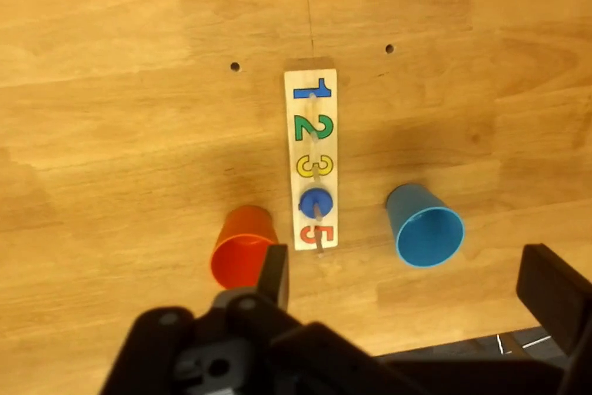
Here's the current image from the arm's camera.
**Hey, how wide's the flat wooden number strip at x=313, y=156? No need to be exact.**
55 millimeters

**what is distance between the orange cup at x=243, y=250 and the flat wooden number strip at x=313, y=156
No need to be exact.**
147 millimeters

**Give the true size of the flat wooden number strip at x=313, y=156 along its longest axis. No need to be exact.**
210 millimeters

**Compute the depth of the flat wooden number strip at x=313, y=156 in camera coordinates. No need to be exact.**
487 millimeters

